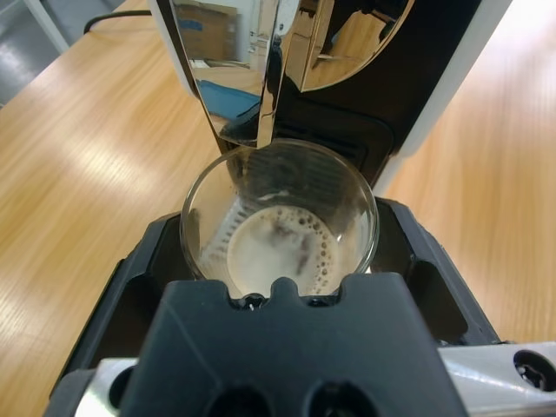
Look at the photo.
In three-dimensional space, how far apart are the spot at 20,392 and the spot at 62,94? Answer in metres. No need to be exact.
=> The distance separating the spot at 20,392 and the spot at 62,94 is roughly 0.29 m.
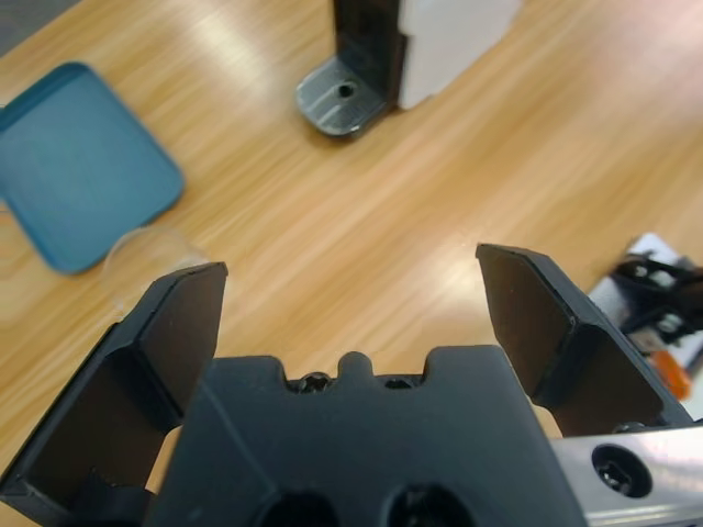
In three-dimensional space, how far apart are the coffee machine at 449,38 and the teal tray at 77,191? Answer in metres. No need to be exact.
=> The distance separating the coffee machine at 449,38 and the teal tray at 77,191 is roughly 0.42 m.
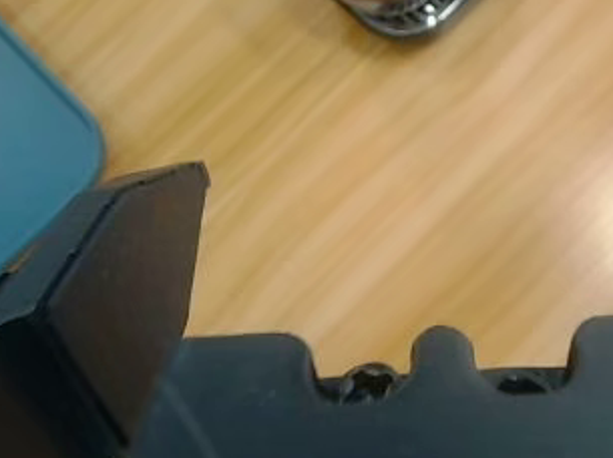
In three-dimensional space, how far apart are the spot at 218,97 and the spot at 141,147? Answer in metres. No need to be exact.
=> The distance separating the spot at 218,97 and the spot at 141,147 is roughly 0.05 m.
